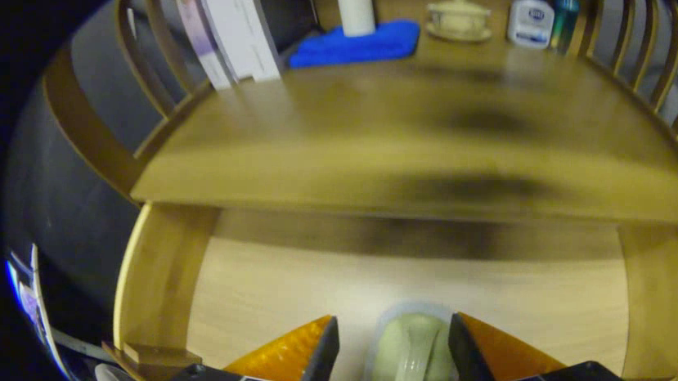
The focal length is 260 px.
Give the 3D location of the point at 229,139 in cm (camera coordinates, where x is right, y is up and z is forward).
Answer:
(-9.5, 5.1, 20.7)

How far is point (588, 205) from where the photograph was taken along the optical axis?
0.10 m

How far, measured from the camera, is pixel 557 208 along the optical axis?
0.340 ft

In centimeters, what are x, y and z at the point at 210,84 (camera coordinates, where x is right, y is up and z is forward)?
(-18.6, 16.9, 30.1)

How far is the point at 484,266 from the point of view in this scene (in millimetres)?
205

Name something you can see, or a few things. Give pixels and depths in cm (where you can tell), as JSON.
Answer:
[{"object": "drawer", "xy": [275, 287], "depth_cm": 24.9}, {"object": "green lid", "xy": [411, 367]}]

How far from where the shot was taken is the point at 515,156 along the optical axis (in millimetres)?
130

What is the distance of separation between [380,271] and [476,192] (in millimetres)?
144

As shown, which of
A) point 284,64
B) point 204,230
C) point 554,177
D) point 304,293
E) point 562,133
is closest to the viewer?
point 554,177

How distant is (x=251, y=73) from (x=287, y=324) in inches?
12.54

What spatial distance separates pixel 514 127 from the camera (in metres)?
0.15

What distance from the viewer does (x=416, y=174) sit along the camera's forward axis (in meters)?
0.14

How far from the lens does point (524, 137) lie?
0.456ft

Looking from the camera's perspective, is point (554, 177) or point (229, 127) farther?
point (229, 127)

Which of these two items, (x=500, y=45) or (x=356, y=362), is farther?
(x=500, y=45)

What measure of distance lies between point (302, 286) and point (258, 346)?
0.09m

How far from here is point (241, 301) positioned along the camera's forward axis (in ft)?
0.81

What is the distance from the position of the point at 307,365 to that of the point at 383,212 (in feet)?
0.30
